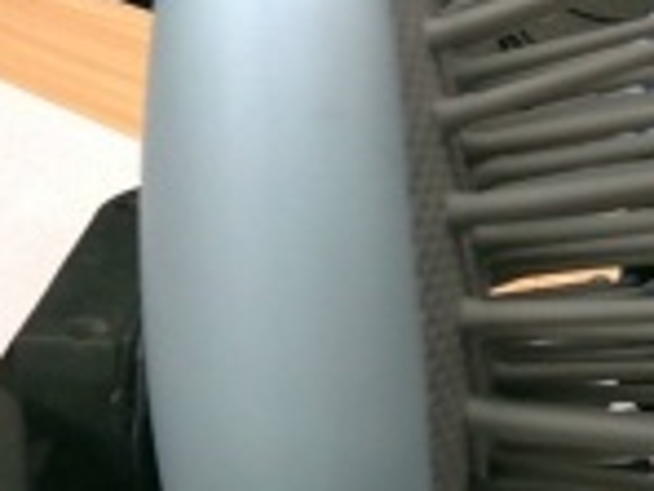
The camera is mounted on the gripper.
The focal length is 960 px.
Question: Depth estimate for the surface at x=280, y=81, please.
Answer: 2.4 inches

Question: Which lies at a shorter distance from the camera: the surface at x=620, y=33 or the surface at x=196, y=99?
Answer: the surface at x=196, y=99

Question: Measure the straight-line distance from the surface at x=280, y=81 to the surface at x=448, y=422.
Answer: 1.1 inches

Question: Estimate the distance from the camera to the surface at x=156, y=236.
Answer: 2.6 inches

